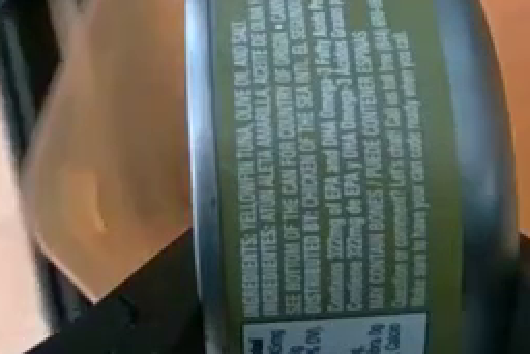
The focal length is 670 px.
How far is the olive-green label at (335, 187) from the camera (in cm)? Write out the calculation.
Physical size ≈ 2.6 cm
Endpoints: (218, 193), (456, 182)
Size in the image = √((456 − 218)² + (193 − 182)²) = 238 px
Distance = focal length × physical size ÷ size in the image = 670 × 2.6 ÷ 238 = 7.3 cm
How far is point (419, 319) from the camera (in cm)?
7.4
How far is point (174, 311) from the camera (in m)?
0.070
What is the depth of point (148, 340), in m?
0.064
